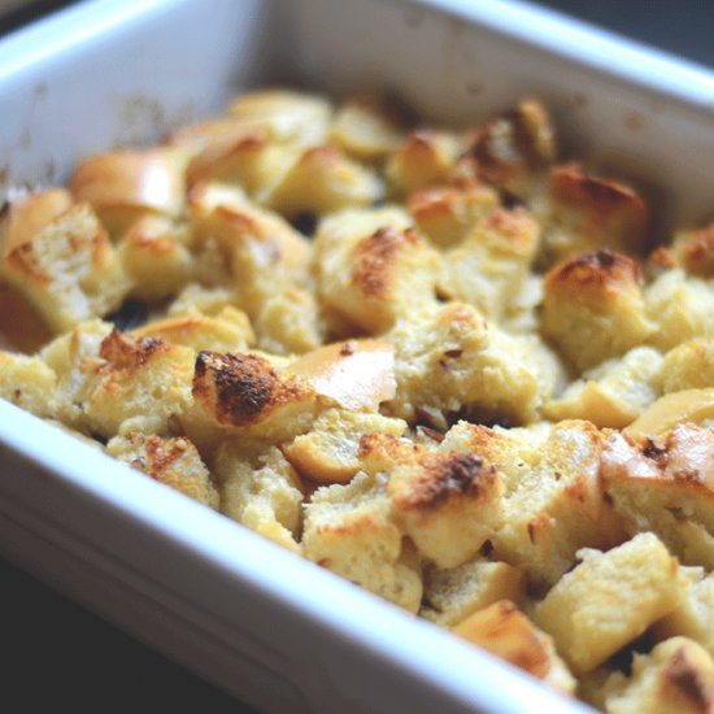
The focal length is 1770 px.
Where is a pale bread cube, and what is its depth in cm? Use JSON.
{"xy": [609, 600], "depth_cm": 39.5}
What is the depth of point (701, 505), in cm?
42.0
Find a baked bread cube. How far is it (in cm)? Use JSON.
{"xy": [467, 369], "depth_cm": 46.2}
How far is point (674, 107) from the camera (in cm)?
53.2
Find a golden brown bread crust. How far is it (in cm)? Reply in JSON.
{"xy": [242, 387], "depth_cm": 43.7}
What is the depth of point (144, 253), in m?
0.510
